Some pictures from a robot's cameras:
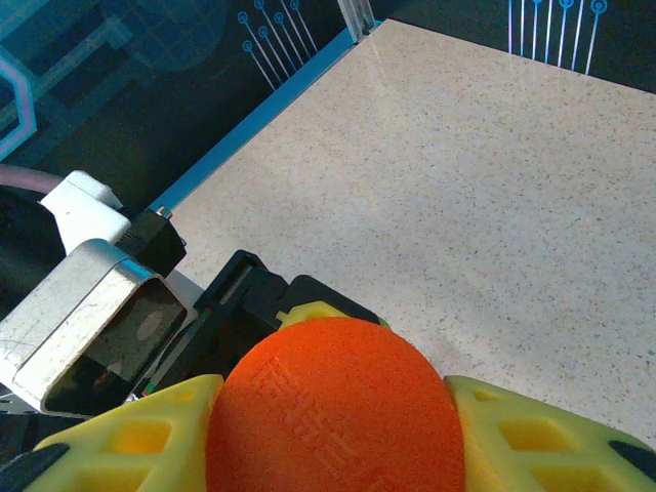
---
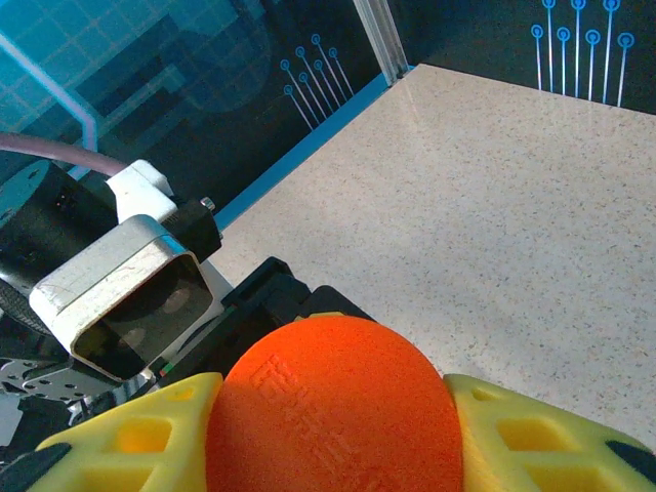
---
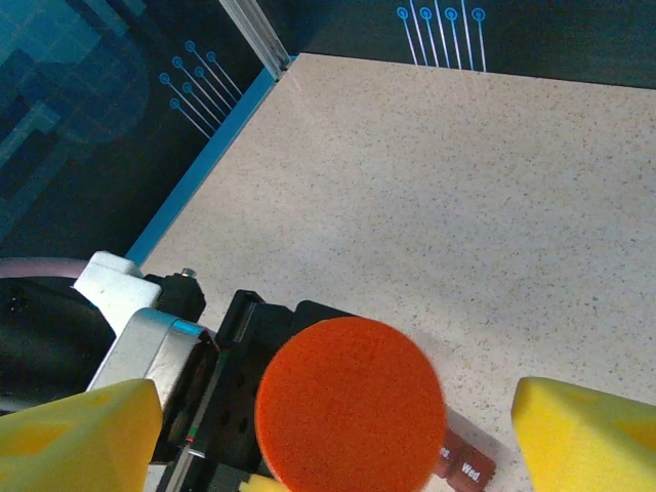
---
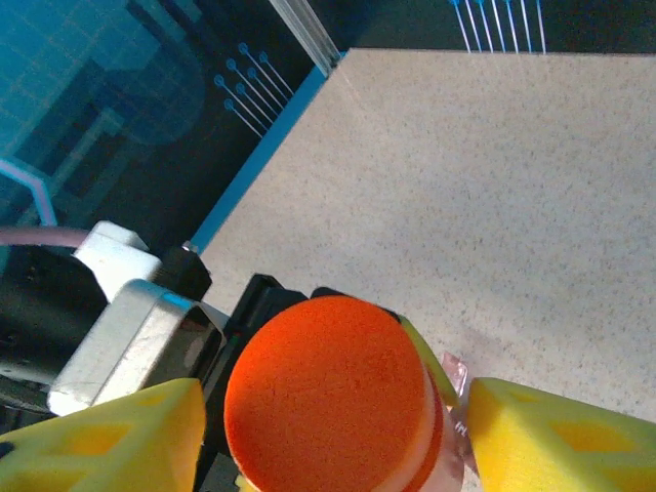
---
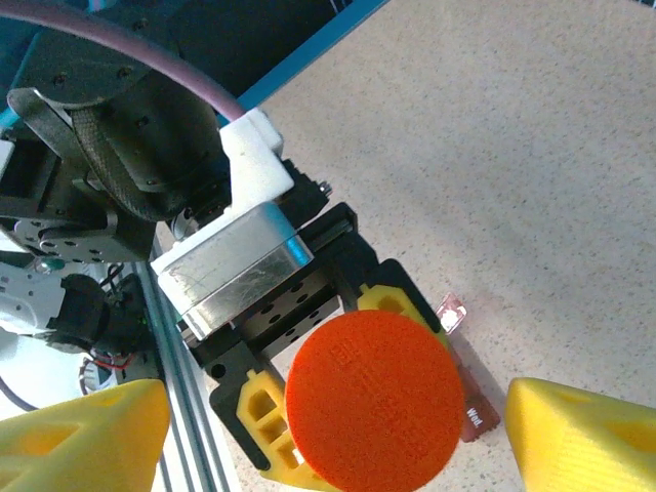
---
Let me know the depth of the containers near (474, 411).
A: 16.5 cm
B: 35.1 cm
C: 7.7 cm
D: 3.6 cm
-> B
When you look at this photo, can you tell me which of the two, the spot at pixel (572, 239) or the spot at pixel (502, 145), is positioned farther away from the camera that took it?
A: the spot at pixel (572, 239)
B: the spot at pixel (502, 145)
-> B
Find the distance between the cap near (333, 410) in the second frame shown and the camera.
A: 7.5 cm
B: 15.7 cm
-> A
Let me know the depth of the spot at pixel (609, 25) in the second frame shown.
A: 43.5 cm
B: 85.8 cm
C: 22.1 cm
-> A
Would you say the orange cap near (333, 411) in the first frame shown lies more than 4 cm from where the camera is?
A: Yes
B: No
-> A
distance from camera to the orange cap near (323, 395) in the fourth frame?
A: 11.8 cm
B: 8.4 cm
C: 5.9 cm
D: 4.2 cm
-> B
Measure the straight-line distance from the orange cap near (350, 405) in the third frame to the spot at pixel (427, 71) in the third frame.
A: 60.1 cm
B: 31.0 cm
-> A
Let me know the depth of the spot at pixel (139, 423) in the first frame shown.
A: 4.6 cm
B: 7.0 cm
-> B
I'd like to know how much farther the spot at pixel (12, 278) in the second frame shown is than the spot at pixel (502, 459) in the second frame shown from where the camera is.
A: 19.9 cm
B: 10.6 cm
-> B
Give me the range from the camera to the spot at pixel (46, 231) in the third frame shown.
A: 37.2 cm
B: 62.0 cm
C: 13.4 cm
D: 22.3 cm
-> B
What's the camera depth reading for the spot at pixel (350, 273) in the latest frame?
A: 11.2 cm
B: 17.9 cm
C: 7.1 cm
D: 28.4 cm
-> B
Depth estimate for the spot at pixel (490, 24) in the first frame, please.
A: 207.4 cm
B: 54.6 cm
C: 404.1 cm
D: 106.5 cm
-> B
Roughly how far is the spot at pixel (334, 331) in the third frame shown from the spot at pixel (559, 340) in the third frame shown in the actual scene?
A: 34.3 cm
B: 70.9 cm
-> A
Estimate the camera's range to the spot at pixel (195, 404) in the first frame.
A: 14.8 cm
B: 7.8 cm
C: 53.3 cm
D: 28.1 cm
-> B
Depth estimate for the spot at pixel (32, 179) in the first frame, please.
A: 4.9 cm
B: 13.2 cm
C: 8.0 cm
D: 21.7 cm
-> B
